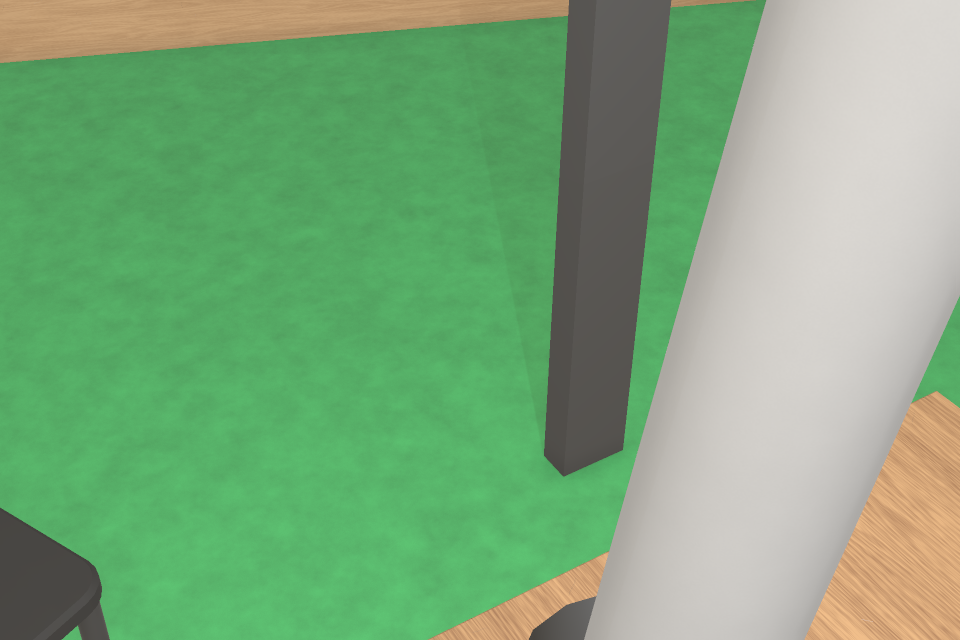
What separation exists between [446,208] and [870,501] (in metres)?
1.853

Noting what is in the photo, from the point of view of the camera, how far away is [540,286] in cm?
254.6

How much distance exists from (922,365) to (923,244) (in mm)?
60

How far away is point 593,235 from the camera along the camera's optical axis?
1.852 metres

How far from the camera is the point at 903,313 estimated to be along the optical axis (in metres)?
0.372

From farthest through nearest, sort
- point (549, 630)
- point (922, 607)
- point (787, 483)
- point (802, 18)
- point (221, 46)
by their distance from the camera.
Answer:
point (221, 46), point (922, 607), point (549, 630), point (787, 483), point (802, 18)

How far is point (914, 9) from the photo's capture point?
315 mm

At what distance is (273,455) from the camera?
2.174 meters

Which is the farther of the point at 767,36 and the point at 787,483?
the point at 787,483

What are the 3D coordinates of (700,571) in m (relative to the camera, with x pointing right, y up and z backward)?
(0.075, -0.086, -0.445)

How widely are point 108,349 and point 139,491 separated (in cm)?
37.8

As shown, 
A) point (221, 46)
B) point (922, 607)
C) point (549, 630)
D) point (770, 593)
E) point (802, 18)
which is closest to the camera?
point (802, 18)

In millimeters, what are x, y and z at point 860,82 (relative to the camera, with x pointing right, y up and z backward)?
(96, 60, -331)

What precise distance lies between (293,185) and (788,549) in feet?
8.101

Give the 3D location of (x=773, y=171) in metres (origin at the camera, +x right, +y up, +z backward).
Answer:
(0.081, 0.041, -0.360)

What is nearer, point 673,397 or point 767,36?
point 767,36

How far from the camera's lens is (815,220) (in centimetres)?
35.7

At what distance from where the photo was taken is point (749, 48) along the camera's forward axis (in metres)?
3.344

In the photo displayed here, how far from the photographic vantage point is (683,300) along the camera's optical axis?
16.43 inches

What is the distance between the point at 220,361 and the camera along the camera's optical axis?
2361 millimetres

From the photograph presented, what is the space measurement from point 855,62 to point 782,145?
34mm

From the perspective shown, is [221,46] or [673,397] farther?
[221,46]

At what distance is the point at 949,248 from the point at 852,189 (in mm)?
37
